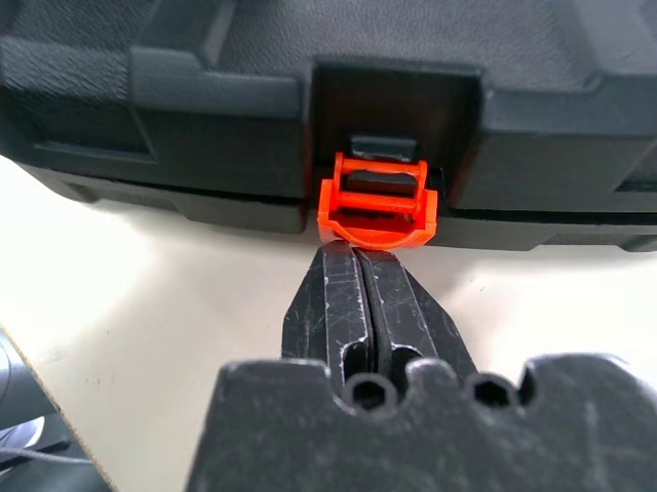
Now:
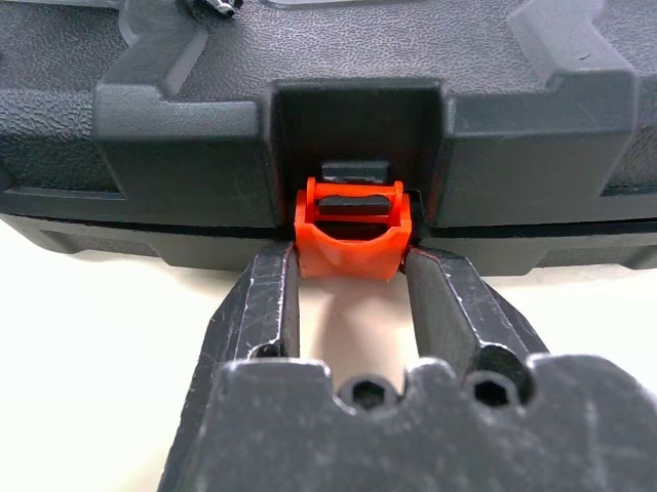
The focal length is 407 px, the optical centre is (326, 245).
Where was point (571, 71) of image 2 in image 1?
[611, 70]
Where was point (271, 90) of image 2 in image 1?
[312, 66]
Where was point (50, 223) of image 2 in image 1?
[75, 177]
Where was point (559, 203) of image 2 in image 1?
[576, 195]
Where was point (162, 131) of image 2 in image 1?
[201, 103]
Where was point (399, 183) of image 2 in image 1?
[424, 163]
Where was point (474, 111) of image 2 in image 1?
[512, 106]
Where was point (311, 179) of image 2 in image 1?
[340, 154]
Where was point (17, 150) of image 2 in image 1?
[48, 107]
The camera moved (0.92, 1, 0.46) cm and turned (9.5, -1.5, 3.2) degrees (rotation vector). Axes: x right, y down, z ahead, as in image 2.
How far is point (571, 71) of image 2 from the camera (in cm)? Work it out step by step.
Same point in image 1: (611, 70)
Lens distortion: small
With the camera's turn undone = (611, 70) rotated by (-9.5, 1.5, -3.2) degrees = (602, 128)
Parallax in y = 128 - 71 = 57 px
Pixels from centre = 128 - 245 = -117 px
Depth = (focal length · move down - pixels from centre · move ahead) / parallax = (407 · 1 - (-117) · 0.46) / 57 = (407 - (-53.82)) / 57 = 460.82 / 57 = 8.1 cm
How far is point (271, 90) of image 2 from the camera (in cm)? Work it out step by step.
Same point in image 1: (312, 66)
Lens distortion: small
With the camera's turn undone = (312, 66) rotated by (-9.5, 1.5, -3.2) degrees = (316, 142)
Parallax in y = 142 - 90 = 52 px
Pixels from centre = 142 - 245 = -103 px
Depth = (focal length · move down - pixels from centre · move ahead) / parallax = (407 · 1 - (-103) · 0.46) / 52 = (407 - (-47.38)) / 52 = 454.38 / 52 = 8.7 cm
